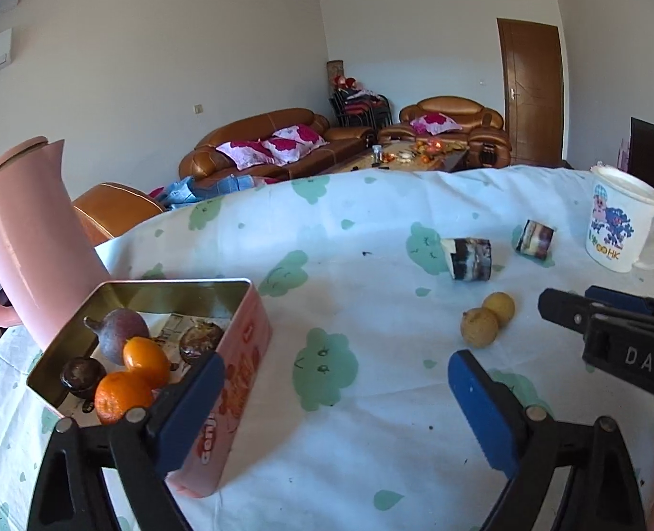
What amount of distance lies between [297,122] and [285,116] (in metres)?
0.170

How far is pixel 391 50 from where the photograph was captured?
3.281 meters

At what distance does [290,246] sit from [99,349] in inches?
9.47

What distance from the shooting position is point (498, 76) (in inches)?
109.33

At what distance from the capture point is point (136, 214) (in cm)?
100.2

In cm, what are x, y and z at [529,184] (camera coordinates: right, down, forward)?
(24.7, -10.1, 28.4)

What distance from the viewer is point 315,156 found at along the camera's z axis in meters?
2.533

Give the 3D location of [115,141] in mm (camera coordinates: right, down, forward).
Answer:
(-1714, -1014, 1737)

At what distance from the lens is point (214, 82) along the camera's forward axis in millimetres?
2384

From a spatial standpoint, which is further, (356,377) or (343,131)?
(343,131)

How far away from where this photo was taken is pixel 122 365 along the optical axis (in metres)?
0.187

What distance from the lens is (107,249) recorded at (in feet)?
1.120

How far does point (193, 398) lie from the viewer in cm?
7.6

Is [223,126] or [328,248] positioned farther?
[223,126]

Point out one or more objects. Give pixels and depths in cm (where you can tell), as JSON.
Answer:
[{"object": "pink kettle", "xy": [24, 242]}, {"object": "purple fruit", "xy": [123, 330], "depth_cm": 18.7}, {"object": "pink tin box", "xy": [236, 370], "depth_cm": 16.6}]

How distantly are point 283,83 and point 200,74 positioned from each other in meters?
1.227

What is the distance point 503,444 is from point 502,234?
279mm

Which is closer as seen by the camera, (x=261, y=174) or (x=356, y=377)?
(x=356, y=377)
